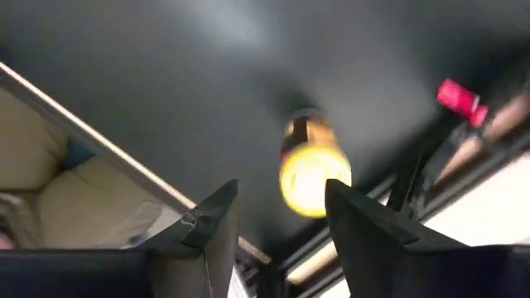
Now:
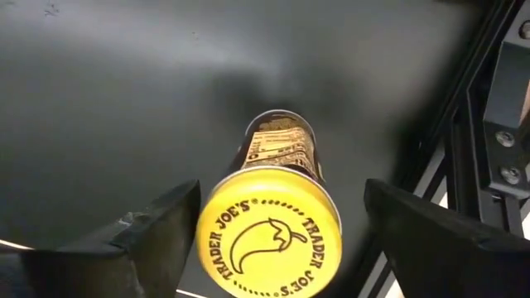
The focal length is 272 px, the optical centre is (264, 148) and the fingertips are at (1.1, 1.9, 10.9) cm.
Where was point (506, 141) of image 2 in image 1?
[426, 187]
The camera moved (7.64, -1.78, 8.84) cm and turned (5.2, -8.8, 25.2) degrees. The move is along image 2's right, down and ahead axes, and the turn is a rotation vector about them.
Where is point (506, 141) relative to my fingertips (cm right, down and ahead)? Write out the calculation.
Match in image 1: (426, 187)
Lens distortion: small, but the point shifts too little to triangulate reliably
Estimated depth ≈ 12.9 cm
Right of the camera ≈ 11.7 cm
Down from the camera ≈ -0.3 cm
From the fingertips = (right, down, depth) - fingertips = (11.7, -0.3, 12.9) - (1.1, 1.9, 10.9) = (10.6, -2.2, 2.0) cm
Between the fingers? no
